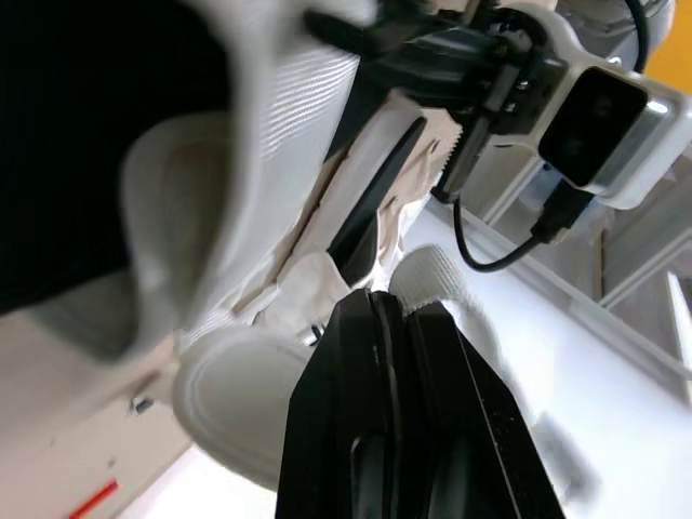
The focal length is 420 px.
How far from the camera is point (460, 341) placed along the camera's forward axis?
0.073 meters

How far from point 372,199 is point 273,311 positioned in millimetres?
127

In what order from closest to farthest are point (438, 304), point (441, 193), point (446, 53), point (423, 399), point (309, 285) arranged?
point (423, 399), point (438, 304), point (446, 53), point (441, 193), point (309, 285)

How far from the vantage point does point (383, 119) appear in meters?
0.272

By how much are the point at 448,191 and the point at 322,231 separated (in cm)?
12.6

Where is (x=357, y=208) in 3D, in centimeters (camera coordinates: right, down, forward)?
(0.9, -3.9, 31.7)

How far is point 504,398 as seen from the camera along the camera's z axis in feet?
0.213

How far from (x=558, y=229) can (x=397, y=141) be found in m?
0.132

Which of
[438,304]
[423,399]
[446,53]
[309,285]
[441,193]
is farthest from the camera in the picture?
[309,285]

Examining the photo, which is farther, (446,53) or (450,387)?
(446,53)

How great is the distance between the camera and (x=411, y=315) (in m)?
0.079

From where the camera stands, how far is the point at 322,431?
6.0cm

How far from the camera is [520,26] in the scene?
0.181 metres

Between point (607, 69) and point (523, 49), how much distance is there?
3.3 centimetres

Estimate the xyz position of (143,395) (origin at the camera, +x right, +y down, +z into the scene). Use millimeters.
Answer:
(-163, 109, 339)

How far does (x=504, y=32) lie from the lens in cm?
18.0

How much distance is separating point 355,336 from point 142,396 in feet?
1.080

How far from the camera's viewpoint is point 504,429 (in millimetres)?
60

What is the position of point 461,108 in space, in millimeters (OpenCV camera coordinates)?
(53, -70, 192)

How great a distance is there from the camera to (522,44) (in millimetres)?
173

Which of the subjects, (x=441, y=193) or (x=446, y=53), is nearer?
(x=446, y=53)

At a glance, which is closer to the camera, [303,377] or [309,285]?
[303,377]
